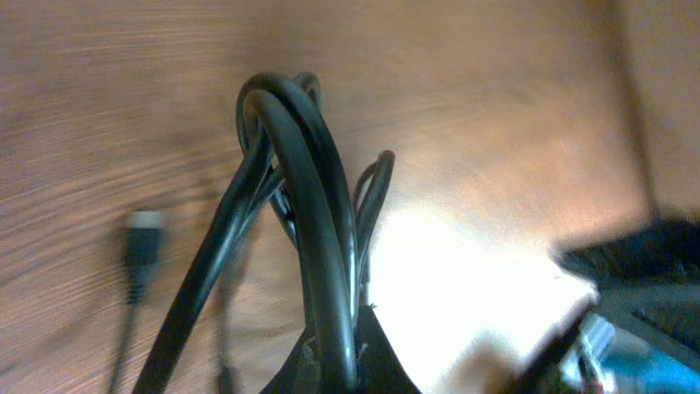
Input: Is it more than 4in from the camera to the loose black plug at pixel 143,246? True or false?
Output: True.
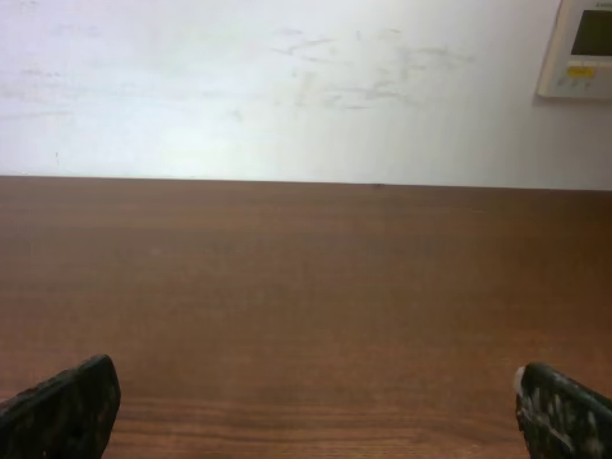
Input: Is it more than 8in from the camera to the spot at 94,383? True or false?
Output: False.
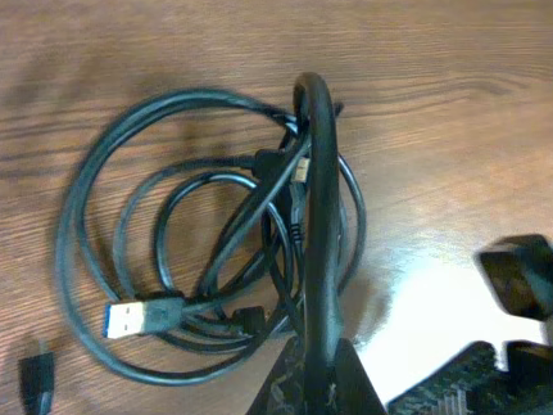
Input: Is it more than 10in from the camera to the spot at 445,279? True or false?
Output: True.
